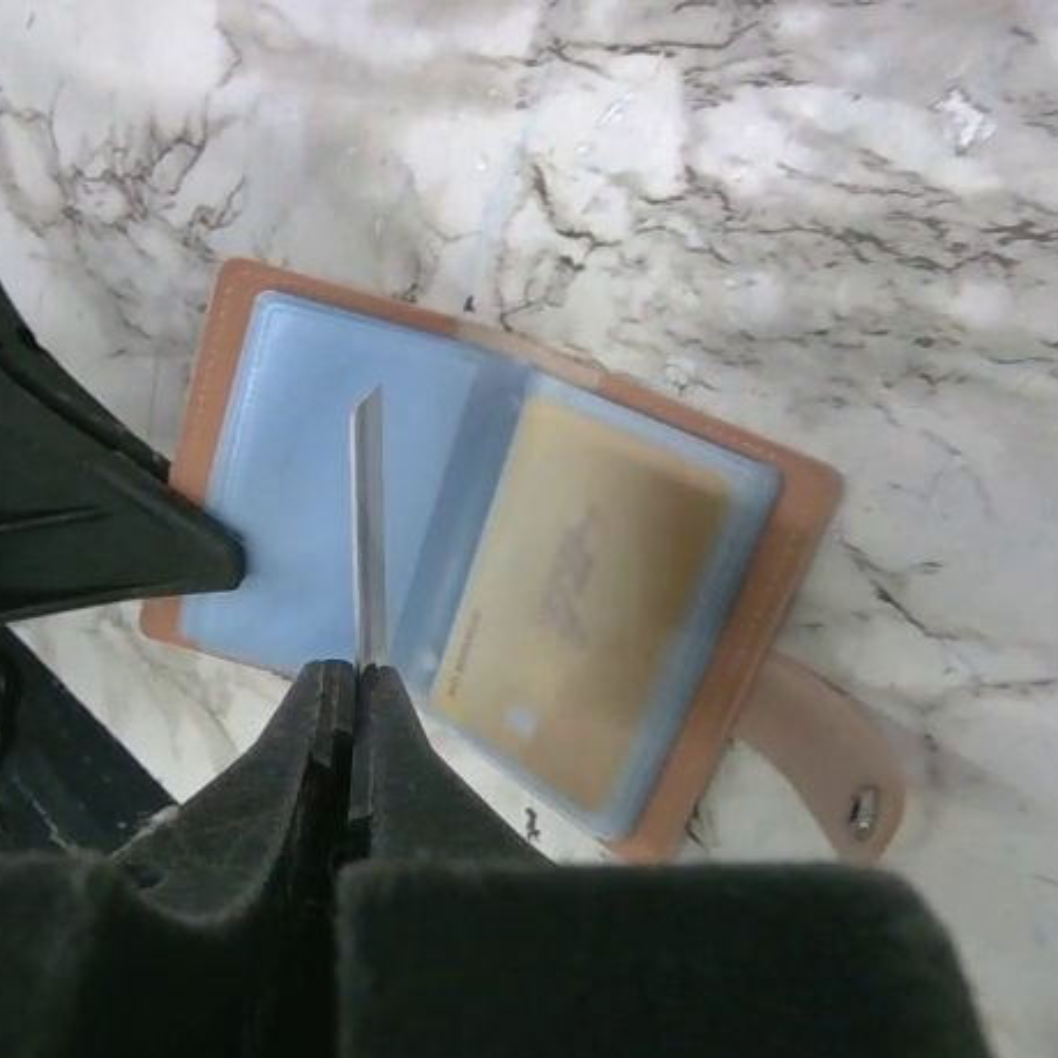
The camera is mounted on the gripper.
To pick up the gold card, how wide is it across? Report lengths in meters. Around 0.051m
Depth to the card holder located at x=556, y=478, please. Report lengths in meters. Around 0.228m
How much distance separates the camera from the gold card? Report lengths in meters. Around 0.222m
